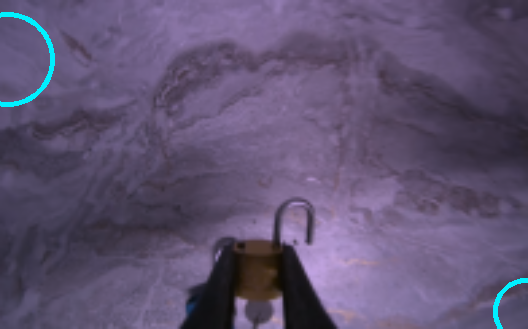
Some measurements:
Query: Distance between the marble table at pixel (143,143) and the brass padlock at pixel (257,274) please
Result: 0.174 meters
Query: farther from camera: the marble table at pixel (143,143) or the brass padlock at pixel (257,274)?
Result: the marble table
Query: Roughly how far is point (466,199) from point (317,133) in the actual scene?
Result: 0.177 meters
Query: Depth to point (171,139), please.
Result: 0.191 meters
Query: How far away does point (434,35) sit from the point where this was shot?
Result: 0.228 meters
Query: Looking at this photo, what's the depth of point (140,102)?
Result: 0.194 meters
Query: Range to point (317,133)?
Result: 0.202 meters
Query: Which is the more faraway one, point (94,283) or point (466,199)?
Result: point (466,199)
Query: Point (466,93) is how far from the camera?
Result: 0.220 meters
